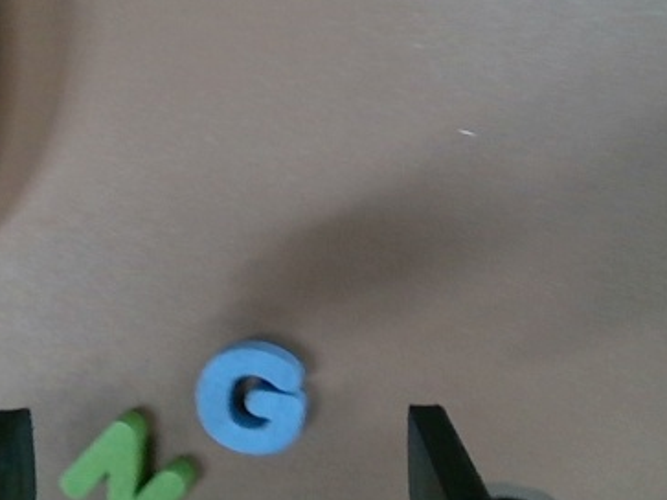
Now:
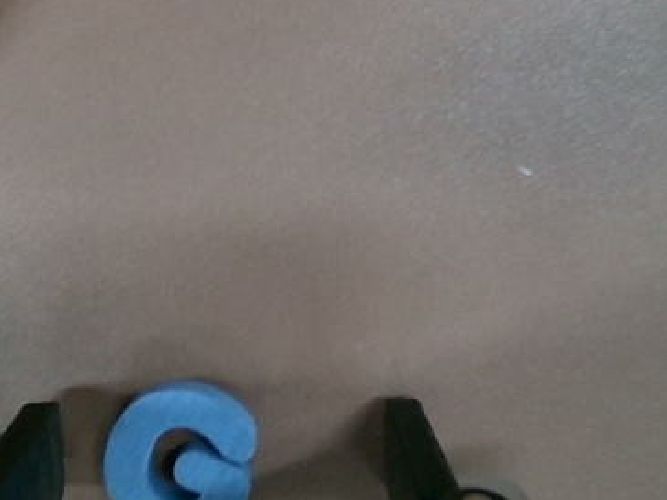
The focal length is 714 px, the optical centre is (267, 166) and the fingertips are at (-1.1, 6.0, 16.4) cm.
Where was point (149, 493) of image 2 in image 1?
[234, 425]
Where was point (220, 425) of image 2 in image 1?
[274, 370]
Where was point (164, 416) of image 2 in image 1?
[232, 370]
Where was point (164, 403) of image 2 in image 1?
[231, 360]
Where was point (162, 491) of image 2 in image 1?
[243, 422]
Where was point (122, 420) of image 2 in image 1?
[202, 377]
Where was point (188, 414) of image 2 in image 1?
[250, 366]
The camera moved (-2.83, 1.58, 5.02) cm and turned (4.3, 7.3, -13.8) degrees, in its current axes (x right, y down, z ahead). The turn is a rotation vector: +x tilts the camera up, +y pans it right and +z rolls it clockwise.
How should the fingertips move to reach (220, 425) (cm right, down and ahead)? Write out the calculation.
Match in image 1: (274, 370)
Lens distortion: small
Corrected for the turn = (274, 370) rotated by (-4.3, -7.3, 13.8) degrees = (125, 416)
Parallax in x = 125 − 220 = -95 px
Pixels from centre = 125 − 267 = -142 px
Depth = (focal length × move right − pixels from centre × move ahead) / parallax = (714 × (-2.83) − (-142) × 5.02) / (-95) = (-2020.62 − (-712.84)) / (-95) = -1307.78 / (-95) = 13.8 cm
Right of the camera = (x − centre x) × depth / focal length = (220 − 267) × 13.8 / 714 = -0.9 cm
Down from the camera = (y − centre y) × depth / focal length = (425 − 166) × 13.8 / 714 = 5.0 cm
From the fingertips = (right, down, depth) − fingertips = (-0.9, 5.0, 13.8) − (-1.1, 6.0, 16.4) = (0.2, -1.0, -2.6) cm
Between the fingers? maybe
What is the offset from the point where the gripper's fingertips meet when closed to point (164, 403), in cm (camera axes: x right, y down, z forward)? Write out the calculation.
Match in image 1: (231, 360)
Lens distortion: small
Corrected for the turn = (231, 360) rotated by (-4.3, -7.3, 13.8) degrees = (83, 397)
Parallax in x = 83 − 164 = -81 px
Pixels from centre = 83 − 267 = -184 px
Depth = (focal length × move right − pixels from centre × move ahead) / parallax = (714 × (-2.83) − (-184) × 5.02) / (-81) = (-2020.62 − (-923.68)) / (-81) = -1096.94 / (-81) = 13.5 cm
Right of the camera = (x − centre x) × depth / focal length = (164 − 267) × 13.5 / 714 = -1.9 cm
Down from the camera = (y − centre y) × depth / focal length = (403 − 166) × 13.5 / 714 = 4.5 cm
From the fingertips = (right, down, depth) − fingertips = (-1.9, 4.5, 13.5) − (-1.1, 6.0, 16.4) = (-0.8, -1.5, -2.9) cm
Between the fingers? maybe
